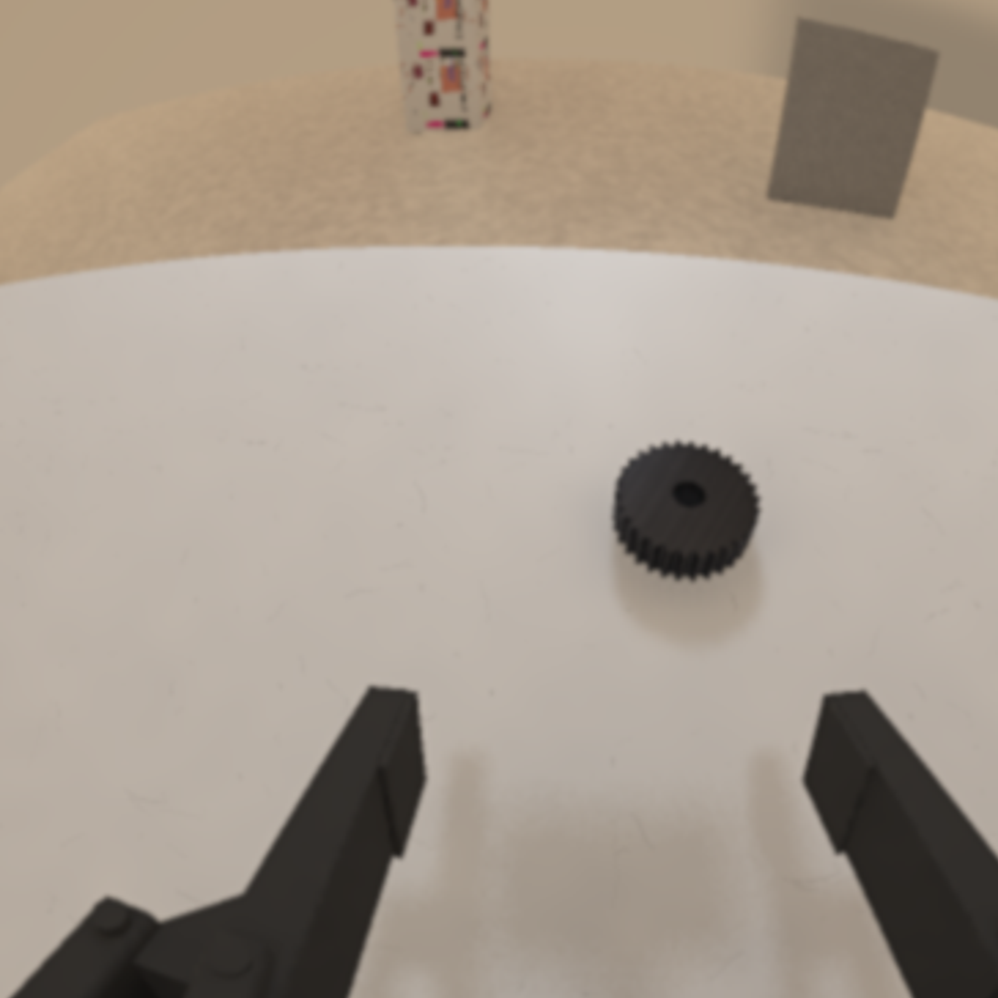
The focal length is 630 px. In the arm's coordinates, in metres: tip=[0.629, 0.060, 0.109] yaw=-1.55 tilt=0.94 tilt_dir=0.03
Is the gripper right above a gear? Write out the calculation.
Gear: at (675, 527)
Where the gripper would land, going straight down: (602, 807)
Error right in the image ~ 0.022 m
Error up in the image ~ 0.080 m
Image right, in the arm's axes = (cos(yaw), sin(yaw)) = (cos(-1.55), sin(-1.55)) = (0.021, -1.000)
Image up, in the arm's axes = (-sin(yaw), cos(yaw)) = (1.000, 0.021)
Move = error right * image right + error up * image up = 0.022 * (0.021, -1.000) + 0.080 * (1.000, 0.021) = (0.080, -0.020) m
Goal = tip + move = (0.629, 0.060) + (0.080, -0.020) = (0.709, 0.040) m
Distance to move = sqrt(0.080**2 + (-0.020)**2) = 0.082 m
Lined up (within 0.02 m)? 0.082 >= 0.02, so no
